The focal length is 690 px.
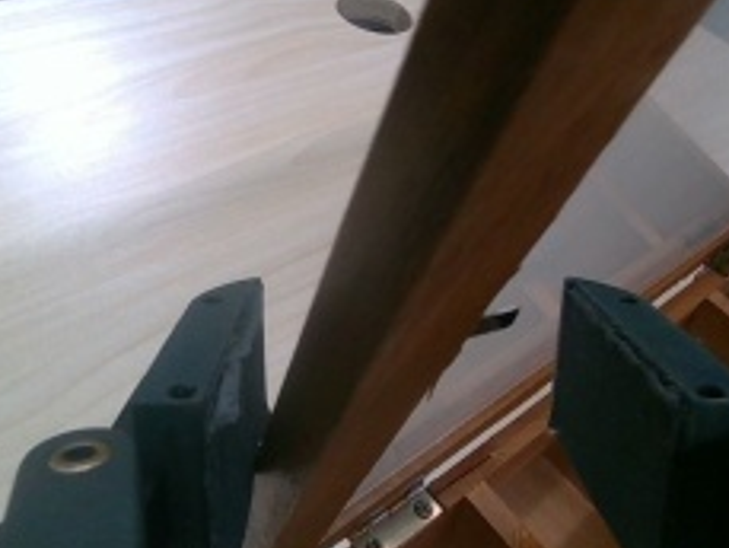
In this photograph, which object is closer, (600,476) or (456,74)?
(456,74)

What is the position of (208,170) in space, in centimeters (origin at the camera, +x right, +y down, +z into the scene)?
(-7.0, -4.6, 30.9)

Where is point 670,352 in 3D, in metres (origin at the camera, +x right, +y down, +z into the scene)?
(0.034, 0.009, 0.079)

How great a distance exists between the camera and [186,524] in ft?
0.239

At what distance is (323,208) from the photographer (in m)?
0.308

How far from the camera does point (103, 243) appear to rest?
268 mm

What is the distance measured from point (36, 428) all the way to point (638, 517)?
191mm

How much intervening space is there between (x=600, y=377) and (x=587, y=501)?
174 mm

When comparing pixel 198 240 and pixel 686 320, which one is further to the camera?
pixel 198 240

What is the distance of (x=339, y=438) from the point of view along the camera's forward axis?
7.6cm

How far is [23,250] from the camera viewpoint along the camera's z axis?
25.7cm

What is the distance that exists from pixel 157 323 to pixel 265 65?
0.600ft

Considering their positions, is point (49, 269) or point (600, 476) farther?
point (49, 269)

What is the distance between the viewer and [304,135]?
1.116 ft

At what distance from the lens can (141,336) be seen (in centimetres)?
24.4

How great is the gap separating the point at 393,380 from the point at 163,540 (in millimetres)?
30

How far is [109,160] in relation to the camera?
0.299 m

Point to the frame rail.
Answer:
[498,180]
